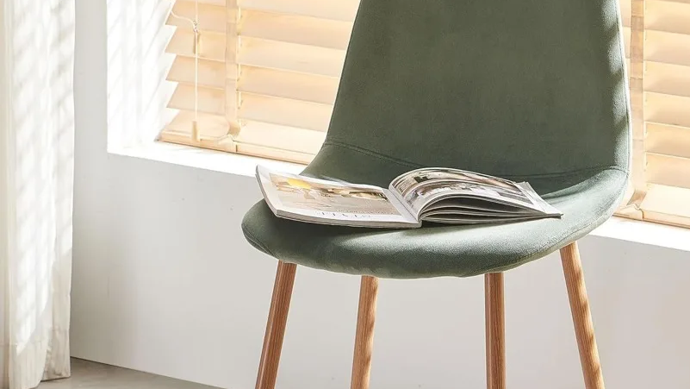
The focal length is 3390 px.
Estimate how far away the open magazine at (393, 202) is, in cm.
429.6
